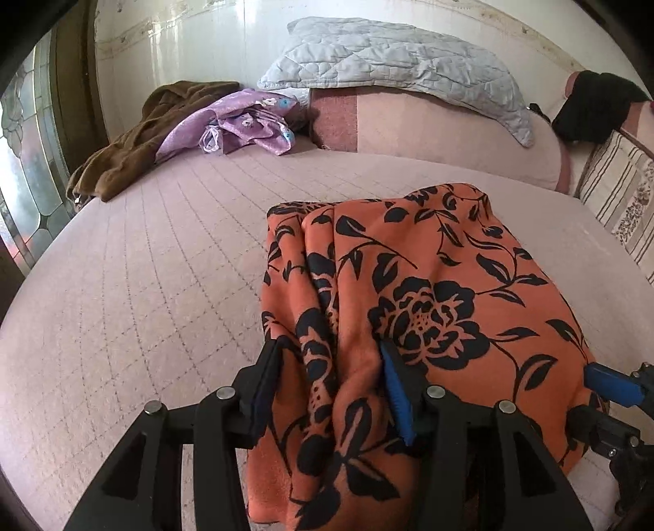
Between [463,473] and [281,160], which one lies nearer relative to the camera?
[463,473]

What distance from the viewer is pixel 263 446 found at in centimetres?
9.1

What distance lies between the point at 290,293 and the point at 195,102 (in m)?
0.626

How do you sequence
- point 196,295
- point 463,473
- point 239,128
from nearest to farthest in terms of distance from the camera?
point 463,473 < point 196,295 < point 239,128

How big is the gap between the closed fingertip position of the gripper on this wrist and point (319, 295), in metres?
0.028

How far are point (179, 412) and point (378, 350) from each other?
0.293ft

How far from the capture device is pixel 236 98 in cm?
36.8

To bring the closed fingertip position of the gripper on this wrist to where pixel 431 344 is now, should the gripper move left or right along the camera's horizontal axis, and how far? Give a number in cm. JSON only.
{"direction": "right", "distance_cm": 5.7}

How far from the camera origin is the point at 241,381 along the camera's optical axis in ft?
0.282

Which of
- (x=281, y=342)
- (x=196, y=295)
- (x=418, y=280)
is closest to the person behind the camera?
(x=281, y=342)

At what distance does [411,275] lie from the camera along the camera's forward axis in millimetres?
146

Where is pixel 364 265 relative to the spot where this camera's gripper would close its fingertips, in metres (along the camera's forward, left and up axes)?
(0.013, -0.023, 0.044)

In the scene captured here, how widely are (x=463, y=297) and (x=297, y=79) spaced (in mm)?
480

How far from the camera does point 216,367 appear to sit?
15.1 centimetres

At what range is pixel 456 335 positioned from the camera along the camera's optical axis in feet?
0.402

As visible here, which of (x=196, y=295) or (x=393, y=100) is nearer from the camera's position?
(x=196, y=295)

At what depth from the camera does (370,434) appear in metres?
0.081

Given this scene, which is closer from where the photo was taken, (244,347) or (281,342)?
(281,342)

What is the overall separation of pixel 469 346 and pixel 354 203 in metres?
0.131

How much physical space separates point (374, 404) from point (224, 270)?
7.04 inches

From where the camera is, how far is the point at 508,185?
42.0 cm

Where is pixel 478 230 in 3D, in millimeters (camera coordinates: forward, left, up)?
(189, -136, 45)

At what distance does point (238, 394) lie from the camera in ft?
0.254

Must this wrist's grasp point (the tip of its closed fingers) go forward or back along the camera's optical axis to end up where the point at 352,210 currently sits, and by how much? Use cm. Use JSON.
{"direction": "forward", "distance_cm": 4.8}

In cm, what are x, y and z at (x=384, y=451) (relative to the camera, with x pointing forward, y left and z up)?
(7.6, -2.2, -6.4)

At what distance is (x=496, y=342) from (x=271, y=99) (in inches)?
19.56

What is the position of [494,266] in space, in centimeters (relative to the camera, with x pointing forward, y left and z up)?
(15.6, -12.7, 1.1)
